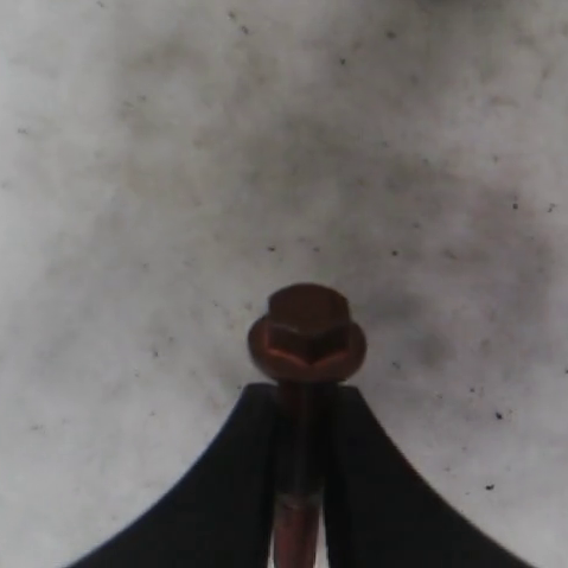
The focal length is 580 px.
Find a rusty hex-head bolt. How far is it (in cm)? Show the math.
Location: (307, 340)
Endpoints: (249, 333), (363, 333)
Size in the image = 363 - 249 = 114 px
True size ~ 1.8 cm
Depth = focal length * true size / size in the image = 580 * 1.8 / 114 = 9.2 cm
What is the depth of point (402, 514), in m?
0.071
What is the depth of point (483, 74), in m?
0.118
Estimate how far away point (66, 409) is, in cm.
13.4
